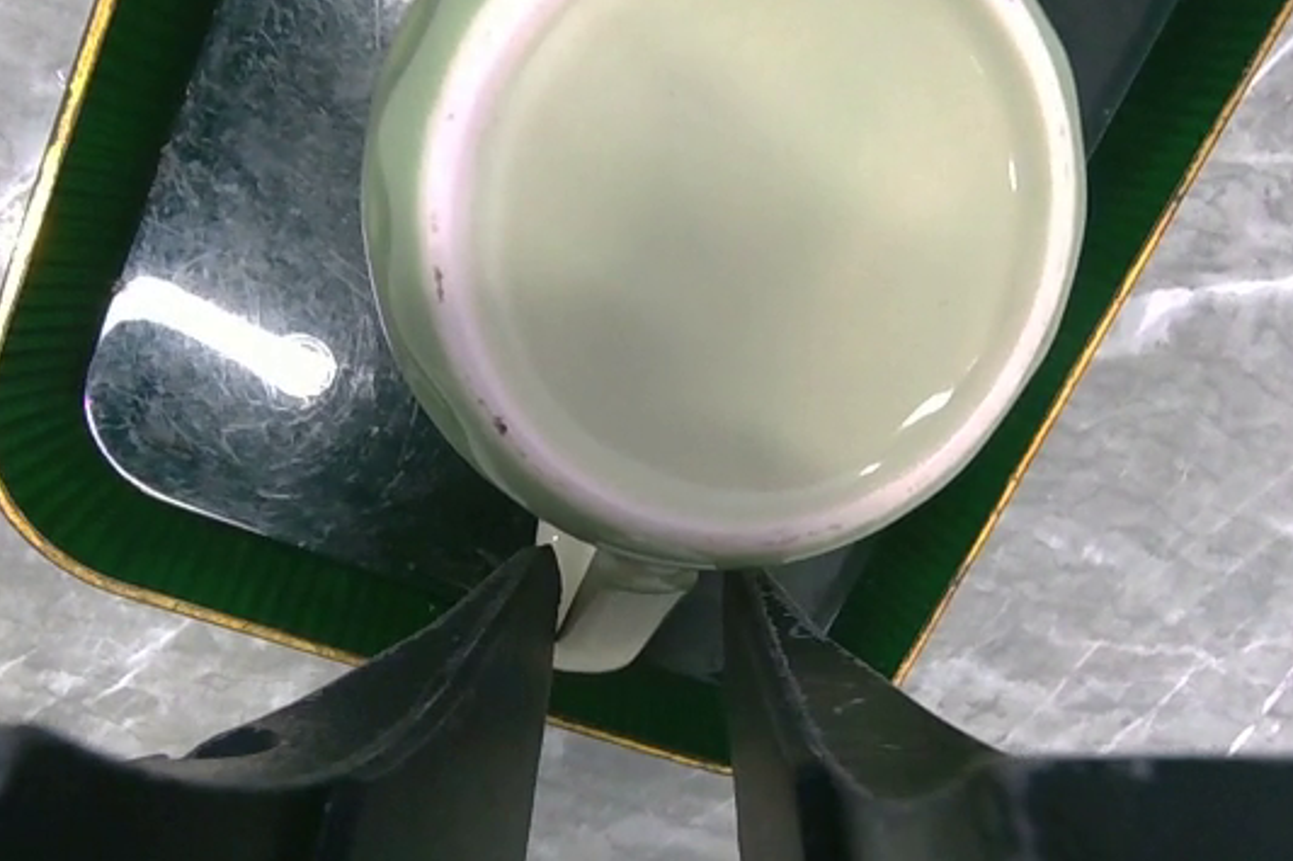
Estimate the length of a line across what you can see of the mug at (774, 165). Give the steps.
True span ≈ 7.8 cm
Edges: (398, 363), (1046, 23)
Span in the image = √((1046 − 398)² + (363 − 23)²) = 732 px
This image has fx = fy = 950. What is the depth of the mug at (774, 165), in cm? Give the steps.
Distance = focal length × true span / span in the image = 950 × 7.8 / 732 = 10.1 cm
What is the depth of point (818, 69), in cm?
9.4
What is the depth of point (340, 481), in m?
0.188
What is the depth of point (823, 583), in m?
0.220
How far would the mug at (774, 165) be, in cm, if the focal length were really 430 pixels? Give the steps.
Distance = focal length × true span / span in the image = 430 × 7.8 / 732 = 4.6 cm
